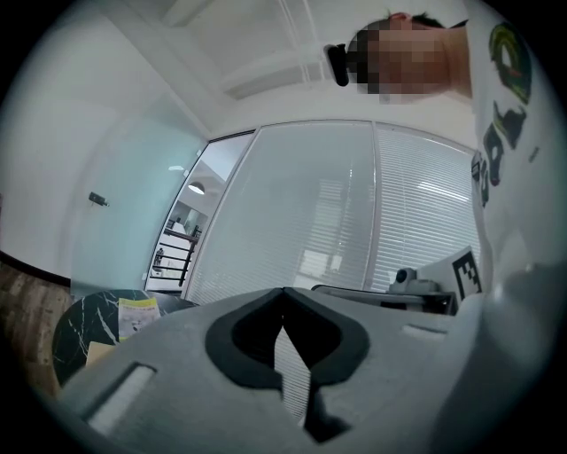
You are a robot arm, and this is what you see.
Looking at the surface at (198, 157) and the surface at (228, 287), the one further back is the surface at (198, 157).
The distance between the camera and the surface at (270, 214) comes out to 85 cm.
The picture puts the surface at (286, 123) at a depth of 113 cm.
